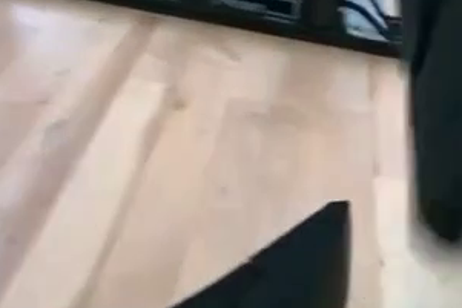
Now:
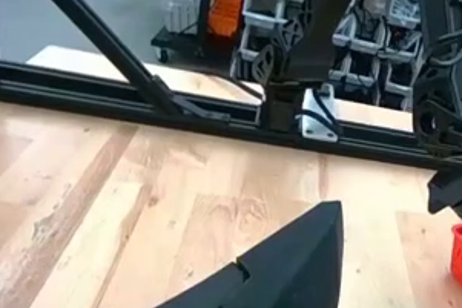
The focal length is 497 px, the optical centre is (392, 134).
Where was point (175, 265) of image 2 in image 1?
[207, 181]
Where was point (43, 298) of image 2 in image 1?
[57, 216]
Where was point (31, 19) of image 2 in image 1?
out of view
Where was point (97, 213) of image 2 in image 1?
[116, 117]
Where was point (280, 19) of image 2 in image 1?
out of view
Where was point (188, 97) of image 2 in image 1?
out of view
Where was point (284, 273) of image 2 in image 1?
on the gripper
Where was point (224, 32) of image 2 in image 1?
out of view
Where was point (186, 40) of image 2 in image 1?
out of view
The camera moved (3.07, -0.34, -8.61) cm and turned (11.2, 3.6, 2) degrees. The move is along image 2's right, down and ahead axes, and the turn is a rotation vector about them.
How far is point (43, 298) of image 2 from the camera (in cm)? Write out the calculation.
In image 1: (57, 216)
Lens distortion: small
With the camera's turn undone = (57, 216) rotated by (-11.2, -3.6, -2) degrees = (-7, 341)
Parallax in x = -7 − 43 = -50 px
Pixels from centre = -7 − 392 = -399 px
Depth = (focal length × move right − pixels from centre × move ahead) / parallax = (497 × 3.07 − (-399) × (-8.61)) / (-50) = (1525.79 − 3435.39) / (-50) = -1909.6 / (-50) = 38.2 cm
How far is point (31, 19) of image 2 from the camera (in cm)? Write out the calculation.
In image 1: out of view, so can't triangulate
Estimated depth ≈ 256.2 cm
